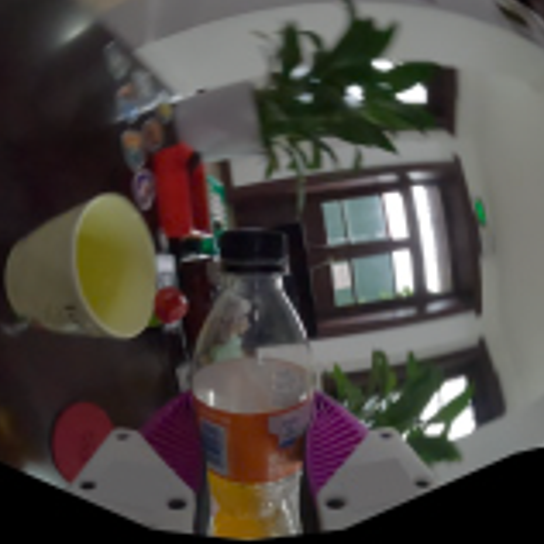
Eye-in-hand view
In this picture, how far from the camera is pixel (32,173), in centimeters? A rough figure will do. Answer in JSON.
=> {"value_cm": 19}
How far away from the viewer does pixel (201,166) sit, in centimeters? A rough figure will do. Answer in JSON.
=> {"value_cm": 50}
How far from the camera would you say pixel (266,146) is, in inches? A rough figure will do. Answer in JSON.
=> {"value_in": 22}
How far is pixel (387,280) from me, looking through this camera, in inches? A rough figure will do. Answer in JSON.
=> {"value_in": 140}
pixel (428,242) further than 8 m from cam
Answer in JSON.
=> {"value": false}
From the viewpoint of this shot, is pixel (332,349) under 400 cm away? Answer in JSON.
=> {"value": true}
